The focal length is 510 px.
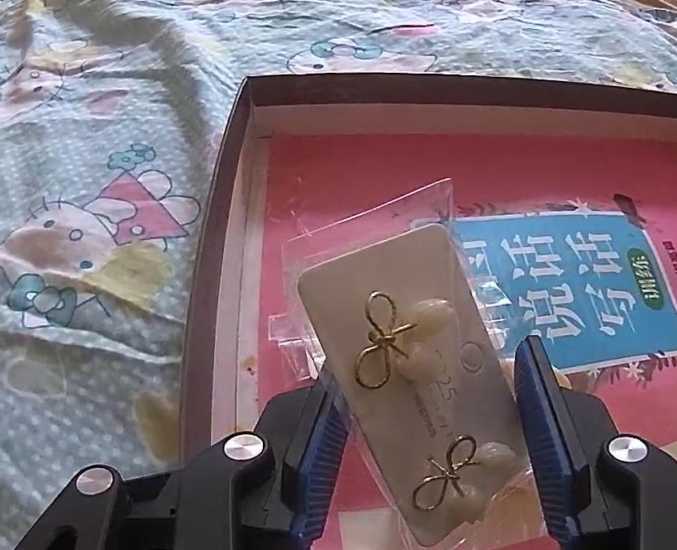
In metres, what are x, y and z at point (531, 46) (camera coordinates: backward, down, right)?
(-0.337, -0.173, 0.141)

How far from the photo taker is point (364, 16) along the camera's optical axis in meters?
0.365

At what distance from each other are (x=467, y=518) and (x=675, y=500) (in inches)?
1.88

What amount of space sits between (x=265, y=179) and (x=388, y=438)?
178mm

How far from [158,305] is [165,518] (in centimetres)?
14.4

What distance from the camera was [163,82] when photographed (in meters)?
0.304

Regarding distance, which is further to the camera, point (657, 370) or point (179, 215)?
point (179, 215)

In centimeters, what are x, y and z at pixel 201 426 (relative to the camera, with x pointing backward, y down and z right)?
(-15.2, 4.7, -4.4)

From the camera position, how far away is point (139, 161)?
0.260 meters

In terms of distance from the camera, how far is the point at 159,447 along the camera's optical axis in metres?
0.172

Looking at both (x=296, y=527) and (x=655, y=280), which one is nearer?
(x=296, y=527)

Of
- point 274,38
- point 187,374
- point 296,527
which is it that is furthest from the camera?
point 274,38

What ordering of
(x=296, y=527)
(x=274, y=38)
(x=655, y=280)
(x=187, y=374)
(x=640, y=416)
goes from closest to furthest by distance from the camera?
(x=296, y=527)
(x=187, y=374)
(x=640, y=416)
(x=655, y=280)
(x=274, y=38)

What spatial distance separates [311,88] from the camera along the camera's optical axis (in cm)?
24.7

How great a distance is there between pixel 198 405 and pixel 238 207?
9.7 cm

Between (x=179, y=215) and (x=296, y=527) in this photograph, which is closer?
(x=296, y=527)

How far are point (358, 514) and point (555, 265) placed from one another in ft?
0.448

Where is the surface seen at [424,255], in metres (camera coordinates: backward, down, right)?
(-0.110, -0.004, 0.019)

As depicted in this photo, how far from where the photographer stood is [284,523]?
70mm

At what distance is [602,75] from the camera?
31.9 cm

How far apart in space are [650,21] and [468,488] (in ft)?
1.647

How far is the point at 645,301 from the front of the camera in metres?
0.203

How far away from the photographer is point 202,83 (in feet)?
0.928
